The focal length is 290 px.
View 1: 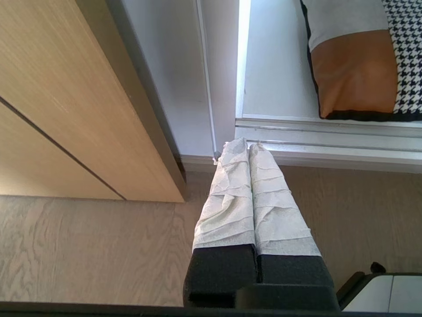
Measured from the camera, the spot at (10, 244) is 29 in away.
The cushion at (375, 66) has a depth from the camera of 26 in.
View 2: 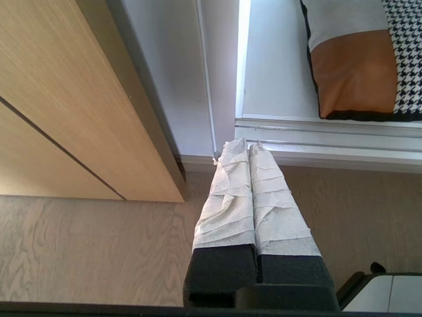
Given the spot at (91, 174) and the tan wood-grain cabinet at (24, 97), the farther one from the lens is the spot at (91, 174).
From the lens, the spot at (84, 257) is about 28 in away.
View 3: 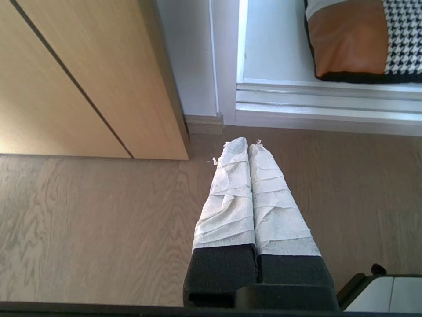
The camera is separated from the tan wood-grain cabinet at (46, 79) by 19 in.
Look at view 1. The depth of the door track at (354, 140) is 29 in.
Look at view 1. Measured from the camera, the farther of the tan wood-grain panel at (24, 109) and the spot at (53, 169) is the spot at (53, 169).
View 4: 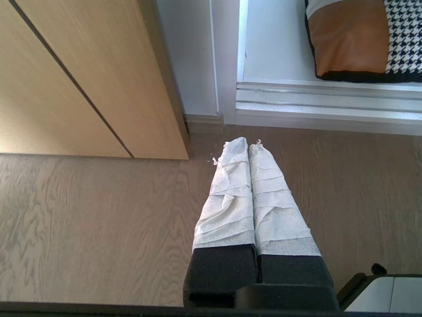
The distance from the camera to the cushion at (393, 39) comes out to 27 in.
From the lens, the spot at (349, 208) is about 29 in away.
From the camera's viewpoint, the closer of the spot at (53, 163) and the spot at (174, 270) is the spot at (174, 270).
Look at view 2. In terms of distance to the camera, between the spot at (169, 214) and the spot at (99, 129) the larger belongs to the spot at (169, 214).
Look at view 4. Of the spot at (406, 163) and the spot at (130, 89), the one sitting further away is the spot at (406, 163).
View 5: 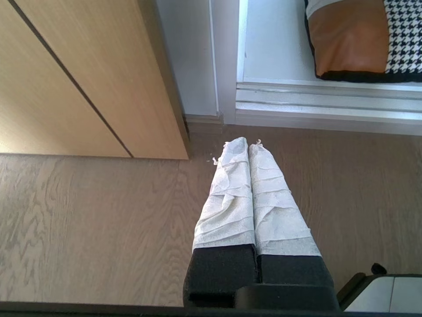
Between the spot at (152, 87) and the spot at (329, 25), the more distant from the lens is the spot at (329, 25).
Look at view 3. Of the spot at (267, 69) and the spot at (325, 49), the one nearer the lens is the spot at (325, 49).
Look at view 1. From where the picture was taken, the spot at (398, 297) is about 17 in away.
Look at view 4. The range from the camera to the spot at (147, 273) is 27 in.
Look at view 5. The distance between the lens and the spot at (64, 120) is 24 in.
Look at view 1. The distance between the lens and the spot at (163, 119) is 23 in.
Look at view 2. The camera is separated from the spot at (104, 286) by 27 in.
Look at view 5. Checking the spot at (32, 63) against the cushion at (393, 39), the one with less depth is the spot at (32, 63).
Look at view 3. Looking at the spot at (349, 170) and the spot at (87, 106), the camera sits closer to the spot at (87, 106).
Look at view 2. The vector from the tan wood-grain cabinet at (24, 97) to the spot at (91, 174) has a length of 10 in.
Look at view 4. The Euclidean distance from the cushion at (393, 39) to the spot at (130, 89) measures 25 in.
